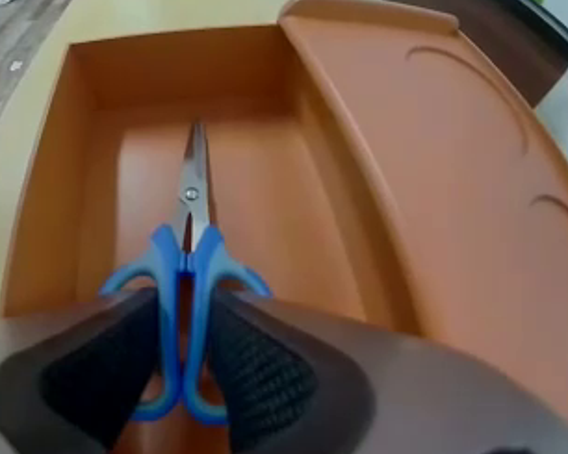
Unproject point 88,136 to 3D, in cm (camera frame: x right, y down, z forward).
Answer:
(-11.4, -5.0, 13.1)

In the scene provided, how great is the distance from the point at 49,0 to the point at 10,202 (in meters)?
2.257

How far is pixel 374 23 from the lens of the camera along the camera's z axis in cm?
15.1

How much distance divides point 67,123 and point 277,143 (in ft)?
0.411

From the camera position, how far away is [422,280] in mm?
96

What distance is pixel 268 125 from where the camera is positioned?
0.178 m

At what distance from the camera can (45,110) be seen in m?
0.082

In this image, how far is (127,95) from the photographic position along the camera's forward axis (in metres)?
0.142

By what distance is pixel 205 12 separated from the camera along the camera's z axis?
23.4 cm

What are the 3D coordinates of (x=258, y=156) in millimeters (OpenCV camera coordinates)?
(-14, -42, 168)

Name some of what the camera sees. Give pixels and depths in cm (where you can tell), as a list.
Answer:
- orange container [459, 217]
- scissors [190, 236]: 12.5 cm

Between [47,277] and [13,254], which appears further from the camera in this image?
[47,277]

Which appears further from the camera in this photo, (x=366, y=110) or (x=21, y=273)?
(x=366, y=110)

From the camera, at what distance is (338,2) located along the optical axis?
0.136 metres

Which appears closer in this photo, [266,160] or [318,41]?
[318,41]

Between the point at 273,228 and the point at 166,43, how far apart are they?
0.121 meters

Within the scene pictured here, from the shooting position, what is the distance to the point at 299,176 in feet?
0.562

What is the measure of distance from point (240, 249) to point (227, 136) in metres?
0.071
